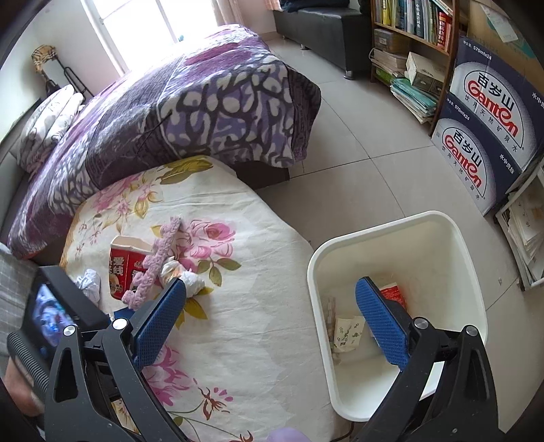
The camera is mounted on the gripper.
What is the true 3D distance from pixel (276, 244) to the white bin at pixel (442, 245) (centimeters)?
24.4

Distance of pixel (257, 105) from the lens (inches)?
13.7

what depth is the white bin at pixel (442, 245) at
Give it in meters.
0.230

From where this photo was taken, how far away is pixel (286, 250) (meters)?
0.246

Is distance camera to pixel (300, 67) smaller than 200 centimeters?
yes

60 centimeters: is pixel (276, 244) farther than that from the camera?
no

